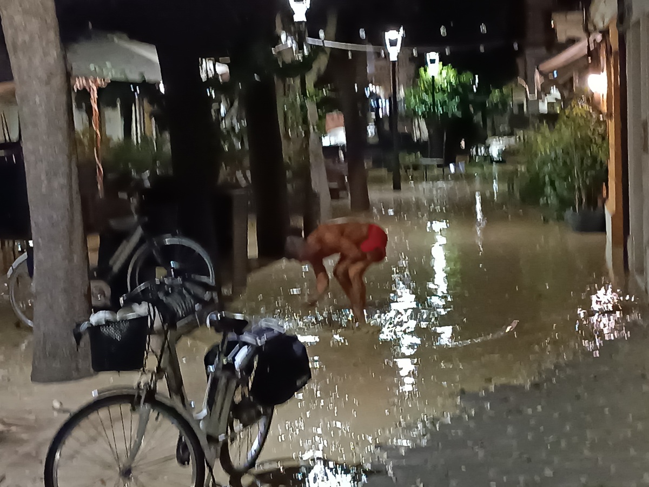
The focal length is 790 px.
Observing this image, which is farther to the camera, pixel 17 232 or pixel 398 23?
pixel 398 23

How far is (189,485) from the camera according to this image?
4023 millimetres

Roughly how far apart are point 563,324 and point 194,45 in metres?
5.23

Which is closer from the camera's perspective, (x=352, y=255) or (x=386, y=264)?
(x=352, y=255)

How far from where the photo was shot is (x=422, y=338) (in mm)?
6977

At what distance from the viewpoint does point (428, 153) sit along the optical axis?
33.3 metres

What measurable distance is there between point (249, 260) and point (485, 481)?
7375mm

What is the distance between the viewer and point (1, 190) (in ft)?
27.8

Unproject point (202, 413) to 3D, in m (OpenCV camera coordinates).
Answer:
(-0.61, 0.85, 3.94)

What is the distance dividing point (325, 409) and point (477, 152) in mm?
29417

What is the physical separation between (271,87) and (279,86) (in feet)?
4.89

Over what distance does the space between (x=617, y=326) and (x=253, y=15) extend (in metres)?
6.85

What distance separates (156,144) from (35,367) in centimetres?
734

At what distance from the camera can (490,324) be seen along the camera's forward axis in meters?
7.26

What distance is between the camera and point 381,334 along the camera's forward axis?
7.19 metres

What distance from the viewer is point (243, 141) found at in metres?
12.0

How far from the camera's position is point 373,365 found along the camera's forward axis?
6258mm

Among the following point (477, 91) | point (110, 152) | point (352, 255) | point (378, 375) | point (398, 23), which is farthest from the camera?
point (477, 91)

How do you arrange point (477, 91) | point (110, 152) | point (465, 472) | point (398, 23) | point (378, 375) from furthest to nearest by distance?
point (477, 91) > point (398, 23) > point (110, 152) > point (378, 375) > point (465, 472)

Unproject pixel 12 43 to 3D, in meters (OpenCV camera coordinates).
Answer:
(-2.30, -1.47, 5.78)

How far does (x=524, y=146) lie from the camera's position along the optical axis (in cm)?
1555

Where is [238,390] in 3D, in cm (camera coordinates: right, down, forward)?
(-45, 76, 405)

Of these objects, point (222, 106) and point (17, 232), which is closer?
point (17, 232)
